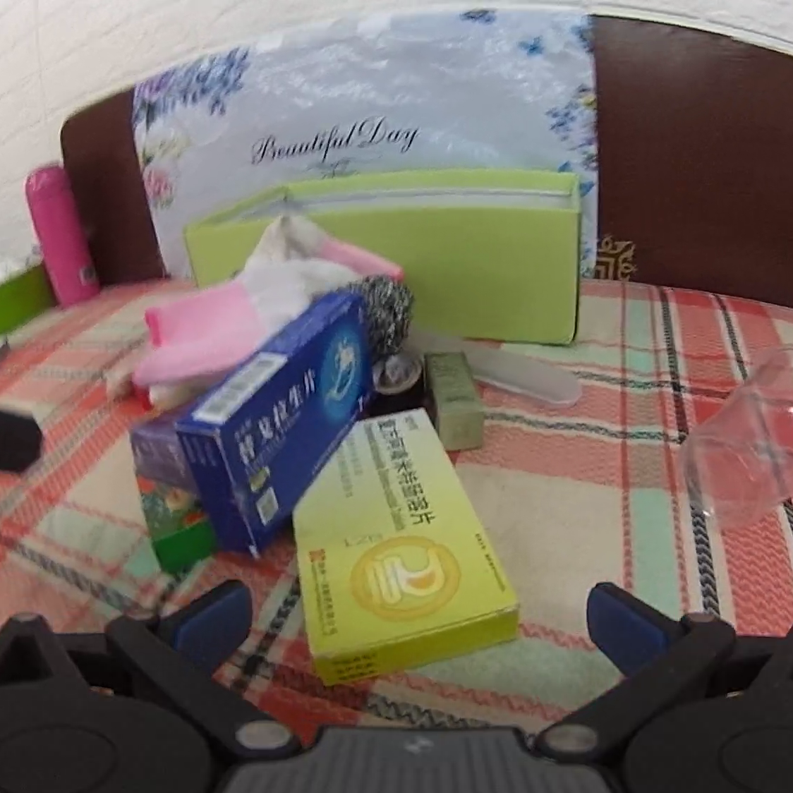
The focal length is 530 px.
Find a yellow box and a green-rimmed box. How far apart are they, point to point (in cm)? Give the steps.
Yellow box: pixel (406, 584), depth ≈ 16.4 cm
Green-rimmed box: pixel (5, 307), depth ≈ 49.5 cm
Difference in the image plane ≈ 56.8 cm
Depth difference = 49.5 − 16.4 = 33.1 cm
Straight-line distance = √(difference in the image plane² + depth difference²) = √(56.8² + 33.1²) = 65.7 cm
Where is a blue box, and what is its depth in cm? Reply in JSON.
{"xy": [257, 441], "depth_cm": 16.6}
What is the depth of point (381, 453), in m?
0.216
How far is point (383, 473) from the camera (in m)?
0.206
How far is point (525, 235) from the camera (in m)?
0.279
